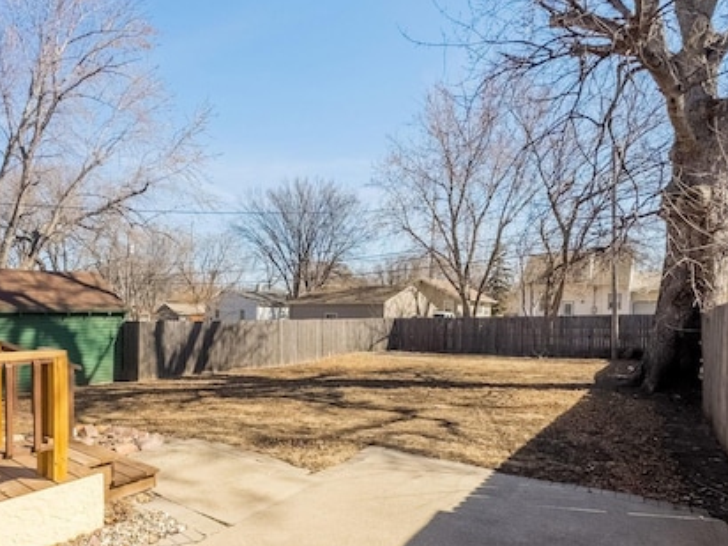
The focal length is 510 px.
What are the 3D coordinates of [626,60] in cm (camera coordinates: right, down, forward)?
(248, -203, 547)

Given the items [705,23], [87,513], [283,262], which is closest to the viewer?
[87,513]

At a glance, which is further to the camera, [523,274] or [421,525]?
[523,274]

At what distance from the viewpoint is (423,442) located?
5750mm

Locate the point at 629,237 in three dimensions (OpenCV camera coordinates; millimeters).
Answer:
(3291, -410, 6966)

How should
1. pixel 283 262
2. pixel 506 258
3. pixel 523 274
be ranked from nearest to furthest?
1. pixel 523 274
2. pixel 506 258
3. pixel 283 262

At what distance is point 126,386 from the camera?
1033 centimetres

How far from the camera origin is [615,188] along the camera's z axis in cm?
549

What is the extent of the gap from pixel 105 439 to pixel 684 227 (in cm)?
769

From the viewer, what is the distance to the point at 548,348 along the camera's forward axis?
63.0ft

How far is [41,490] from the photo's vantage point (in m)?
2.81

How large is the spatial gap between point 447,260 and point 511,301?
16.8m

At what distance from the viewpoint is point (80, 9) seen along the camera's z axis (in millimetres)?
13265

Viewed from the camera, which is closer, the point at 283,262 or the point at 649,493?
the point at 649,493

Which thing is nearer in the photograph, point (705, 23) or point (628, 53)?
point (628, 53)

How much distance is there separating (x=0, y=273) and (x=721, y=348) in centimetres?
1276

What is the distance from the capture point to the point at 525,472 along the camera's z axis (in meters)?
4.80

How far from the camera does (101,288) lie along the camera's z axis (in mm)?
11719

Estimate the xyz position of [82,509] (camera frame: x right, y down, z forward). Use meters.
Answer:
(-1.86, 1.56, 3.03)

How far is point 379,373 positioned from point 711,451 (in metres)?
8.16

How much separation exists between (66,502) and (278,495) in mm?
1607

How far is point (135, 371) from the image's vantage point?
11.5m

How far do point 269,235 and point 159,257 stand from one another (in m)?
8.45
